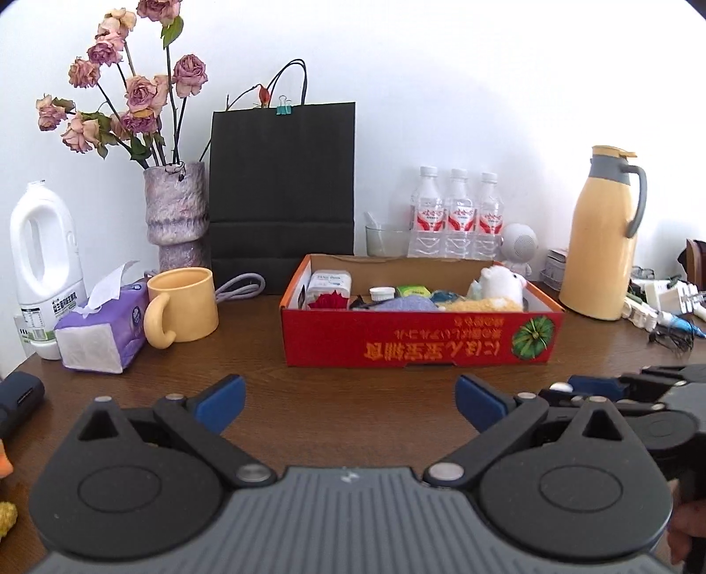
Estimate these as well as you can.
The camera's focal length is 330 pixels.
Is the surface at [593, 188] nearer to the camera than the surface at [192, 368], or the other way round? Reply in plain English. The surface at [192, 368] is nearer the lens.
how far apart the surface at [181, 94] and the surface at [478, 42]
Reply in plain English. They're about 592mm apart.
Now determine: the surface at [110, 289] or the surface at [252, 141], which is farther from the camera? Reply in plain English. The surface at [252, 141] is further.
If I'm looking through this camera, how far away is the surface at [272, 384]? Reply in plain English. Around 328mm.
